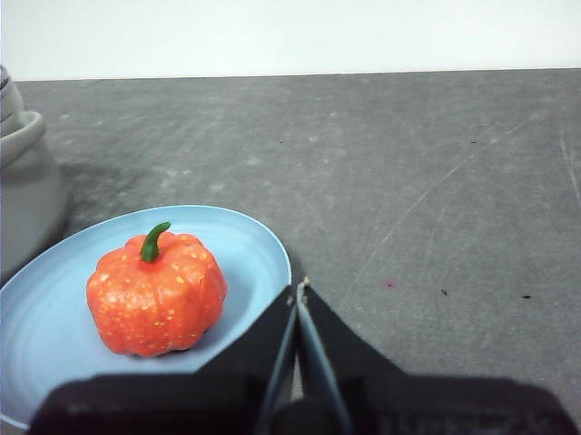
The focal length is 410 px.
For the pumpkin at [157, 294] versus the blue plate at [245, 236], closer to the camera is the pumpkin.
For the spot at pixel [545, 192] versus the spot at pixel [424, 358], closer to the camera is the spot at pixel [424, 358].
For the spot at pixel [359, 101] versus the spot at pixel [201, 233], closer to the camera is the spot at pixel [201, 233].
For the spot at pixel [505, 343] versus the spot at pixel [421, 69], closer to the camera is the spot at pixel [505, 343].
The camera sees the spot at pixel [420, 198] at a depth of 37.8 cm.
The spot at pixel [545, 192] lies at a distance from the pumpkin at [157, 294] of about 33.9 cm.
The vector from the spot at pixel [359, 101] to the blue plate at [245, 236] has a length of 35.2 cm.
